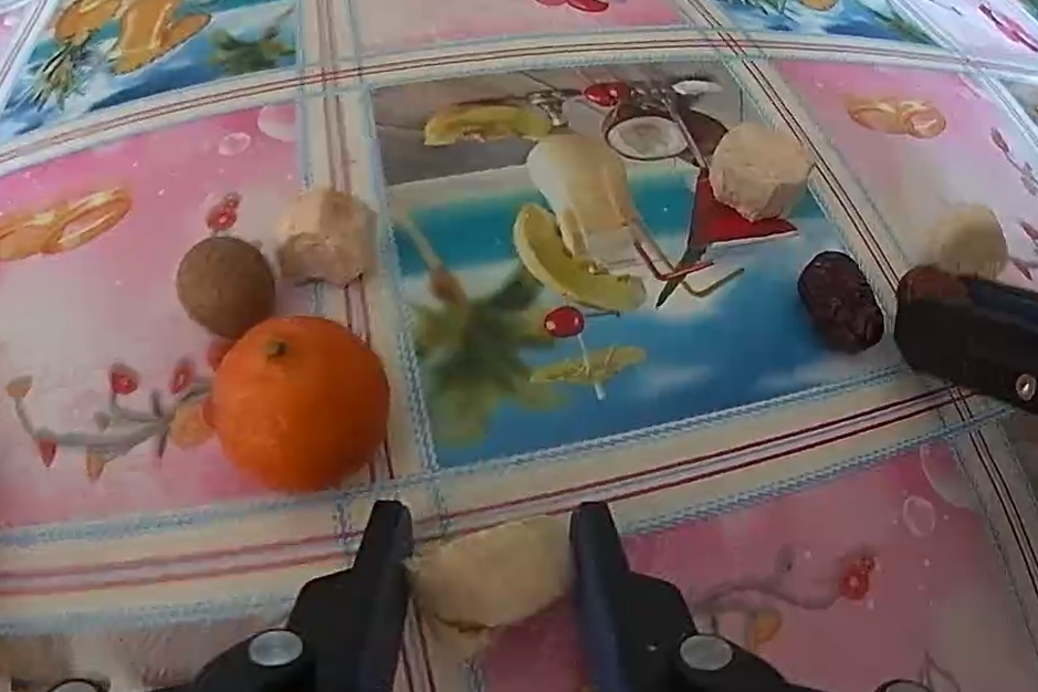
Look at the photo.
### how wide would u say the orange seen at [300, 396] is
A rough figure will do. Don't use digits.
Three centimetres.

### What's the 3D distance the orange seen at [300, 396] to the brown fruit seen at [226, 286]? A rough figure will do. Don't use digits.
Four centimetres.

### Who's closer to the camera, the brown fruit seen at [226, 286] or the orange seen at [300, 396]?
The orange.

